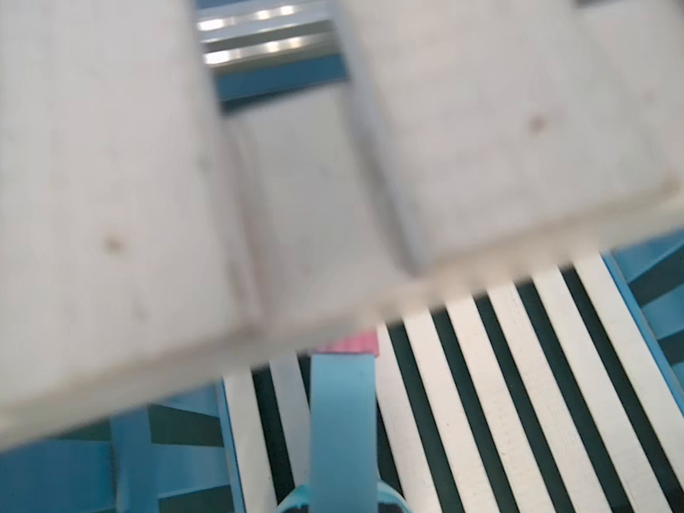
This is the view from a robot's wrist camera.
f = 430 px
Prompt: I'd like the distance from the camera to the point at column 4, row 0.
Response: Its depth is about 4.4 centimetres.

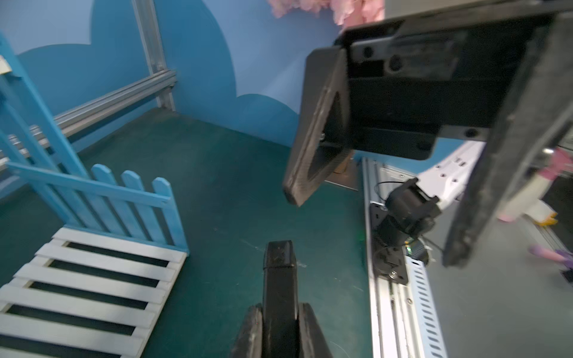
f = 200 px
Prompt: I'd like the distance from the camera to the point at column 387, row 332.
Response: Its depth is about 34.0 centimetres.

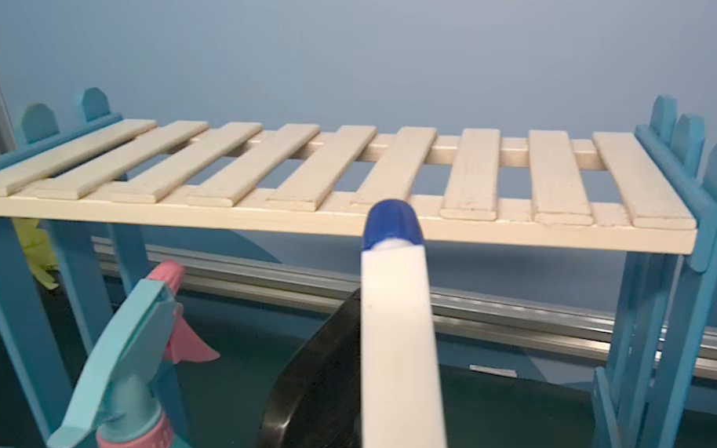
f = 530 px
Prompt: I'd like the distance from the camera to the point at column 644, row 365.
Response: Its depth is about 23.7 centimetres.

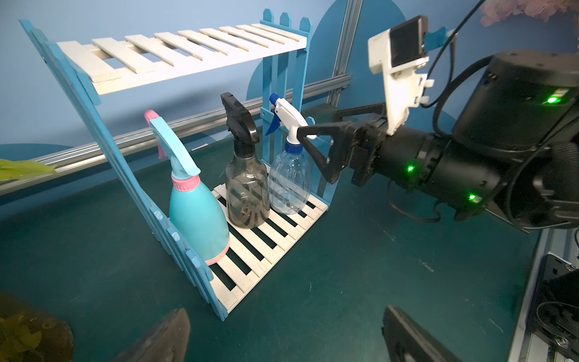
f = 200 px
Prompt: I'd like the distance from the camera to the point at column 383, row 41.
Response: Its depth is about 18.4 centimetres.

